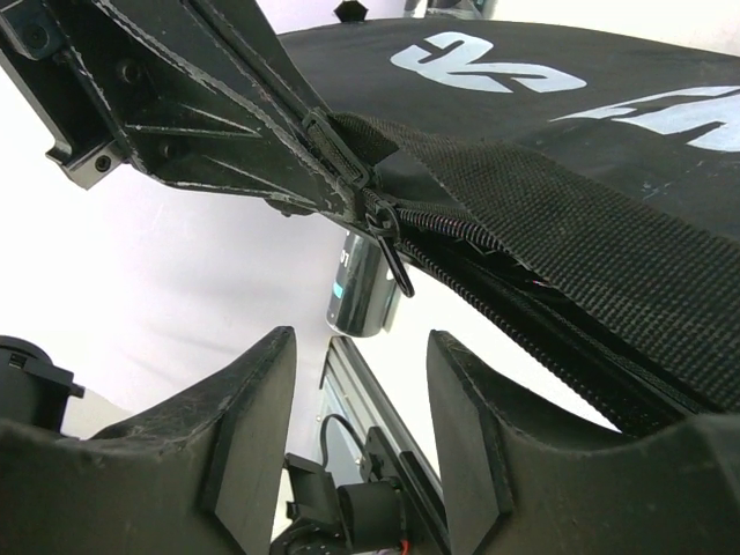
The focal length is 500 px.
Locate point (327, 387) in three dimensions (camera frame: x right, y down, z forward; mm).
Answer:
(-64, 168, 763)

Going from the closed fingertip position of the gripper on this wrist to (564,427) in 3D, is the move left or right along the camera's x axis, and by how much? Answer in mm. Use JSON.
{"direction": "right", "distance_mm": 32}

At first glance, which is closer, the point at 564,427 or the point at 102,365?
the point at 564,427

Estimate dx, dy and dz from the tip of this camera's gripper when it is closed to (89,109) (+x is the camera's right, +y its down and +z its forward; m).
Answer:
(-0.087, -0.072, 0.011)

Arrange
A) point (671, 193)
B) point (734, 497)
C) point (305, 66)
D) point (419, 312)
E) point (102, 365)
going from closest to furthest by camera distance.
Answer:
point (734, 497), point (671, 193), point (305, 66), point (419, 312), point (102, 365)

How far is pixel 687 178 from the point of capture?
0.322 ft

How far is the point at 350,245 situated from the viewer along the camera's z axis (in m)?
0.536

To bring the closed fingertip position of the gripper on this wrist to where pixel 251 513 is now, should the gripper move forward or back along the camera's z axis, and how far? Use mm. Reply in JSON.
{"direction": "back", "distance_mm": 56}

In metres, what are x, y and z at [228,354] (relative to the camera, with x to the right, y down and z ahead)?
(-0.203, 0.110, 0.718)

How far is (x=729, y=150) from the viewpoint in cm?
10.2

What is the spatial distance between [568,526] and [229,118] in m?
0.139

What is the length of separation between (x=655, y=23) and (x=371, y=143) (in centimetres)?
24.6

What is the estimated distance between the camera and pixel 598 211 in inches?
3.20

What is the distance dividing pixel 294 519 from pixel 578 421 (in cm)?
40.3

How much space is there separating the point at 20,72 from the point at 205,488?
0.138 m

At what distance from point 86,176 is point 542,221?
0.151 meters

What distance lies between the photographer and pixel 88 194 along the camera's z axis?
56.2cm

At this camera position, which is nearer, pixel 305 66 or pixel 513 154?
pixel 513 154

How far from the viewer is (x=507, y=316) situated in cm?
10.4

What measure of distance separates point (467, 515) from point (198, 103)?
0.448 ft

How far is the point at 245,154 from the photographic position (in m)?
0.163

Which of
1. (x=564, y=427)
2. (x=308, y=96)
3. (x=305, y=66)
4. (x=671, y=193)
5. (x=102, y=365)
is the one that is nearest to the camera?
(x=564, y=427)

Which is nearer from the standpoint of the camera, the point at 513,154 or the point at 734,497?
the point at 734,497

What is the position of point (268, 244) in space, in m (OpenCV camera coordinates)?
(-0.132, -0.043, 0.657)

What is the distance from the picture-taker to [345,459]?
0.672 meters

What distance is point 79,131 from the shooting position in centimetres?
16.1

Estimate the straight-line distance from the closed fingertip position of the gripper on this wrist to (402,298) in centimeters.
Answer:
40.5
